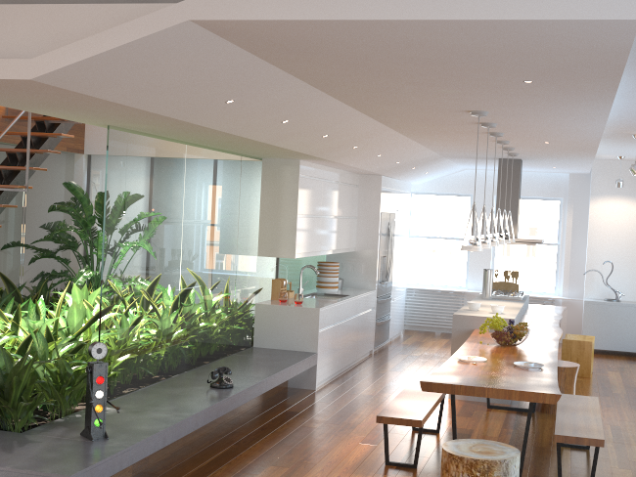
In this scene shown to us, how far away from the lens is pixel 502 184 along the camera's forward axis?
34.2 ft

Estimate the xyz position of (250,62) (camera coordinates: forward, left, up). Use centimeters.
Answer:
(449, 34, 91)

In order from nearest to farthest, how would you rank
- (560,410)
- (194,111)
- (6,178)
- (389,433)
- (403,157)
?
(194,111) < (560,410) < (389,433) < (6,178) < (403,157)

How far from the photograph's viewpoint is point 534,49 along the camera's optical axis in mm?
3800

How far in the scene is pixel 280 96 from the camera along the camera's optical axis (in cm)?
537

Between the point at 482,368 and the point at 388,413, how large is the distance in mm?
760

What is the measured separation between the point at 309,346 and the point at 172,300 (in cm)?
202

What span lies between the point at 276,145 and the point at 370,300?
4.16 metres

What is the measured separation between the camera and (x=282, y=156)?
8332mm

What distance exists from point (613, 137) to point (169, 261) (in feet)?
16.1

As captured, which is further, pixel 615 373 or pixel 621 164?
pixel 621 164

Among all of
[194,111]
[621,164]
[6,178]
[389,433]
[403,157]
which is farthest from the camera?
[621,164]

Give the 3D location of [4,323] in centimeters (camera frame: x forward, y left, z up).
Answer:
(649, 229, -62)

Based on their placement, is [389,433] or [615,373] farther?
[615,373]

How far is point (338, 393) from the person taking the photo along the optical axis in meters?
8.46

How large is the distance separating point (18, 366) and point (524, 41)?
349cm

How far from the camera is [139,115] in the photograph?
204 inches

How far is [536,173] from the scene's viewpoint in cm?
1287

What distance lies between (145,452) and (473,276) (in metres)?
8.71

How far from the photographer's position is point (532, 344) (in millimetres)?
7438

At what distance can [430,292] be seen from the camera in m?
13.4

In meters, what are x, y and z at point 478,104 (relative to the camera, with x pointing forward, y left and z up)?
(5.69, -1.07, 0.89)

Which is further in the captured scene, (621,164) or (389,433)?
(621,164)
